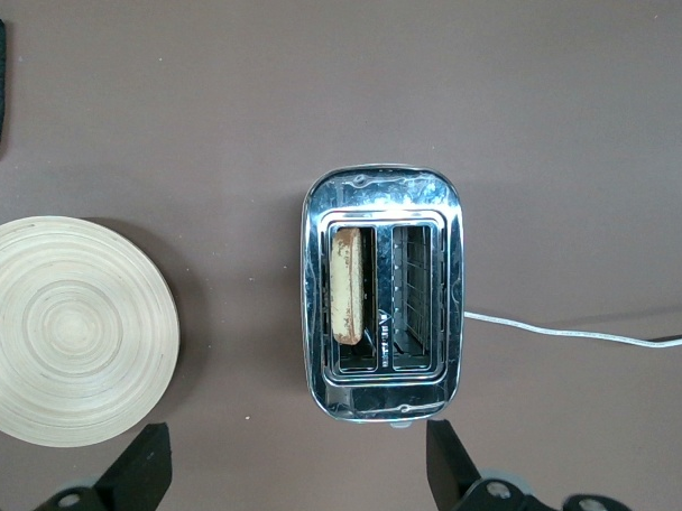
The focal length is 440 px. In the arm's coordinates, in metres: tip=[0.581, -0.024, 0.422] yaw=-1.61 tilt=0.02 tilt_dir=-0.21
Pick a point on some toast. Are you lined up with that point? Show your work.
Toast: pixel (347, 286)
Where the gripper would land: (313, 310)
Gap right in the picture ≈ 0.032 m
Gap up in the picture ≈ 0.021 m
Picture right, in the arm's axes = (cos(yaw), sin(yaw)) = (cos(-1.61), sin(-1.61)) = (-0.039, -0.999)
Picture up, in the arm's axes = (-sin(yaw), cos(yaw)) = (0.999, -0.039)
Move = gap right · picture right + gap up · picture up = 0.032 · (-0.039, -0.999) + 0.021 · (0.999, -0.039) = (0.020, -0.033) m
Target = tip + move = (0.581, -0.024) + (0.020, -0.033) = (0.601, -0.057) m
Distance to move = √(0.020² + (-0.033)²) = 0.039 m
Lined up (within 0.02 m)? 0.039 ≥ 0.02, so no
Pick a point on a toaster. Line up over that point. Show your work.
Toaster: pixel (381, 387)
Where the gripper would land: (313, 310)
Gap right in the picture ≈ 0.064 m
Gap up in the picture ≈ -0.077 m
Picture right, in the arm's axes = (cos(yaw), sin(yaw)) = (cos(-1.61), sin(-1.61)) = (-0.039, -0.999)
Picture up, in the arm's axes = (-sin(yaw), cos(yaw)) = (0.999, -0.039)
Move = gap right · picture right + gap up · picture up = 0.064 · (-0.039, -0.999) + (-0.077) · (0.999, -0.039) = (-0.079, -0.061) m
Target = tip + move = (0.581, -0.024) + (-0.079, -0.061) = (0.502, -0.085) m
Distance to move = √((-0.079)² + (-0.061)²) = 0.100 m
Lined up to begin with (within 0.02 m)? 0.100 ≥ 0.02, so no
